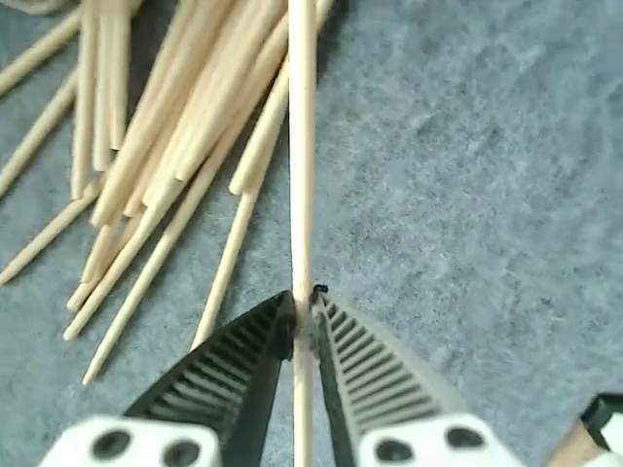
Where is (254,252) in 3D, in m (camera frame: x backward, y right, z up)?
(-0.184, -0.024, -0.008)

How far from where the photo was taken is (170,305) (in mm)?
201

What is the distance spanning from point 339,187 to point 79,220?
0.122 meters

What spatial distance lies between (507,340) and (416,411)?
10.0cm

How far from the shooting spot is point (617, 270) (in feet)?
0.498

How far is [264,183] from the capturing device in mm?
174

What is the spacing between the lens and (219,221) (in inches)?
7.22

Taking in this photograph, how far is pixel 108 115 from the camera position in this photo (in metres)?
0.171

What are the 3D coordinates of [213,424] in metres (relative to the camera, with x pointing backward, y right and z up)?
(-0.081, -0.018, -0.035)

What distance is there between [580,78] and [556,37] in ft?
0.049

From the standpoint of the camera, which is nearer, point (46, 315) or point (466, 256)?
point (466, 256)

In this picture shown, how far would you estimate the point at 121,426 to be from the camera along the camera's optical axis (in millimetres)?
76

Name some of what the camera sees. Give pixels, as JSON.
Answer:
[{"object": "single chopstick", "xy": [303, 147]}]

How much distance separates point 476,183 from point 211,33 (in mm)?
107

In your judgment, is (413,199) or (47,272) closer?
(413,199)

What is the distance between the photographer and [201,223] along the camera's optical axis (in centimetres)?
18.6

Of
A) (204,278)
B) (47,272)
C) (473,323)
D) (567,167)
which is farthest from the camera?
(47,272)

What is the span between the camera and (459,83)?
0.481 feet
